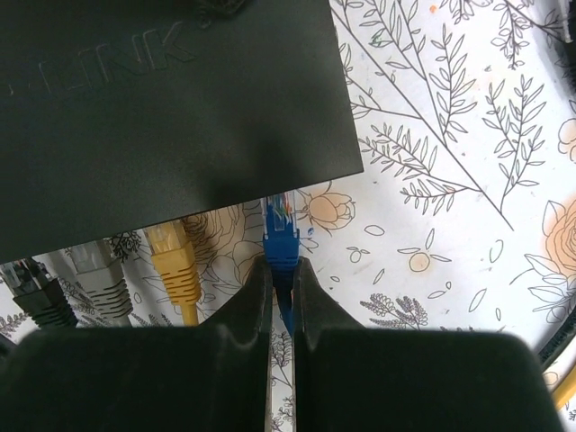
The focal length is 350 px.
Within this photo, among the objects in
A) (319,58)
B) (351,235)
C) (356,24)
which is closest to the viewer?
(319,58)

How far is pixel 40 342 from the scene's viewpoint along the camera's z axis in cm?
3.3

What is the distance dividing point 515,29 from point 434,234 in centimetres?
8.1

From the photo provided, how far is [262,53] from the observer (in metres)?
0.103

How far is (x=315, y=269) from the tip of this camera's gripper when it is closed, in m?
0.014

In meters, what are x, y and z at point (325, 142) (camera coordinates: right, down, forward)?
(0.012, -0.024, 0.110)

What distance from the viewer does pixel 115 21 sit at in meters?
0.100

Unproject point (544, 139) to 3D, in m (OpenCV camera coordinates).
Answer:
(0.100, -0.032, 0.137)

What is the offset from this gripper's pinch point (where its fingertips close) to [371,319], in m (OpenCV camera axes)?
(0.040, 0.027, 0.013)

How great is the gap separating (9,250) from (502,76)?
18.9 centimetres

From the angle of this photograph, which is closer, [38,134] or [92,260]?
[38,134]

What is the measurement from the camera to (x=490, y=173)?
14.1cm

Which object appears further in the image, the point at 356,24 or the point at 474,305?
the point at 474,305

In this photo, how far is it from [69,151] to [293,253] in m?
0.081

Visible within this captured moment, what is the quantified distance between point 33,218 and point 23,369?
108mm

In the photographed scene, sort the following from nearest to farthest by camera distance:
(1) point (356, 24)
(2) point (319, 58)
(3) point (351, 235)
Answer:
(2) point (319, 58), (1) point (356, 24), (3) point (351, 235)

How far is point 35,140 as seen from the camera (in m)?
0.110

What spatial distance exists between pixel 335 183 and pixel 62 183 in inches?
3.81

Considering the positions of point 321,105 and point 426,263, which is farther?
point 426,263

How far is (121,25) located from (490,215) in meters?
0.150

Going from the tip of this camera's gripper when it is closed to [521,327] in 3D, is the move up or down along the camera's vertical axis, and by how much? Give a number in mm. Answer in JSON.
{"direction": "down", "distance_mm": 31}

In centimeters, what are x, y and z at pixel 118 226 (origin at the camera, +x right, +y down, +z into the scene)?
(-5.8, 0.2, 12.0)

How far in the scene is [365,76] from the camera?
5.09 inches

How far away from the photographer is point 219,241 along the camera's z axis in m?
0.149

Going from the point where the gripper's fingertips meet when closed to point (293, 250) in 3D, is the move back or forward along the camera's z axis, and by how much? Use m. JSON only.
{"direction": "back", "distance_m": 0.022}

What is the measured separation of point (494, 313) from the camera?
0.162 metres

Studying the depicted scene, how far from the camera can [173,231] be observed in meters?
0.126
